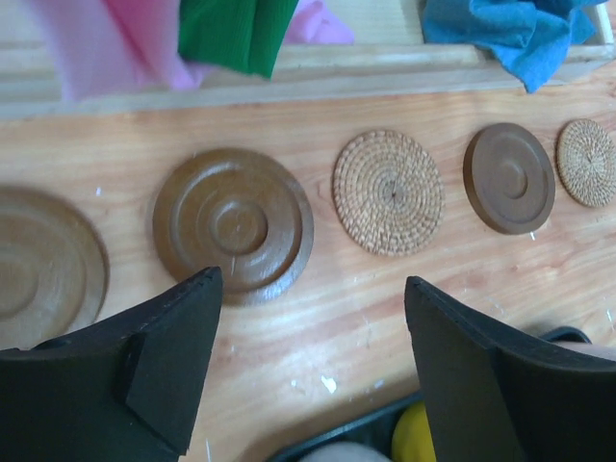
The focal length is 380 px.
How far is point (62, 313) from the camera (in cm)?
21.5
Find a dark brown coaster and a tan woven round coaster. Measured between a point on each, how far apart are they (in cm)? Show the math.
Dark brown coaster: at (232, 211), depth ~ 26.0 cm
Tan woven round coaster: at (388, 185), depth ~ 31.2 cm
Difference across the image ~ 12.1 cm
Depth difference = 31.2 - 26.0 = 5.2 cm
Straight-line distance = sqrt(difference across the image**2 + depth difference**2) = sqrt(12.1**2 + 5.2**2) = 13.2 cm
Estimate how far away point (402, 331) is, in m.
0.306
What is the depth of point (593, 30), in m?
0.368
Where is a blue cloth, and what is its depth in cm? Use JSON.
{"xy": [529, 36], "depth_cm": 30.0}
